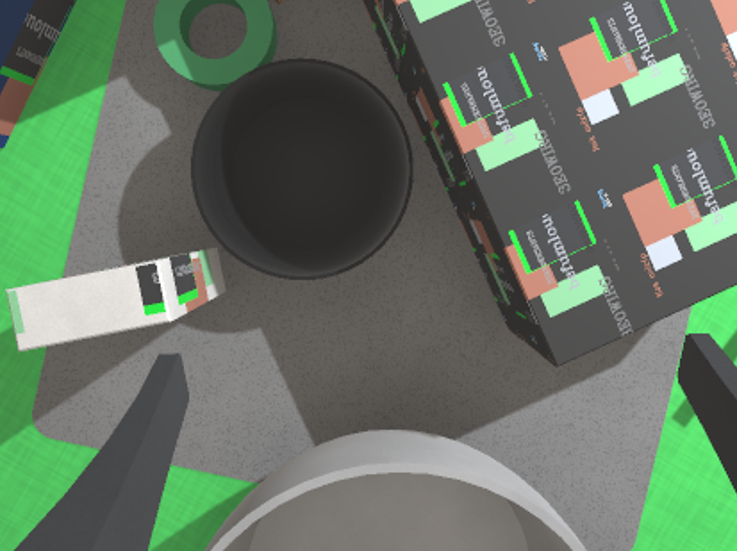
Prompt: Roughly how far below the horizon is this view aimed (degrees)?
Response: Roughly 85 deg

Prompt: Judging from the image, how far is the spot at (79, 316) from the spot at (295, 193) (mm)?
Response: Roughly 127mm

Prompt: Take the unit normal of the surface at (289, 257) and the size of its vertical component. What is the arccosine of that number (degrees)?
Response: Roughly 68 deg

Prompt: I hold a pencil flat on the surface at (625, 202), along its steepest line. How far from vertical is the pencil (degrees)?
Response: Roughly 90 deg

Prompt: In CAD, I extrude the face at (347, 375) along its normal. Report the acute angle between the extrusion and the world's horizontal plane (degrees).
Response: Roughly 90 deg

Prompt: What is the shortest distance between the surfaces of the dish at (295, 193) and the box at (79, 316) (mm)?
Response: Roughly 9mm

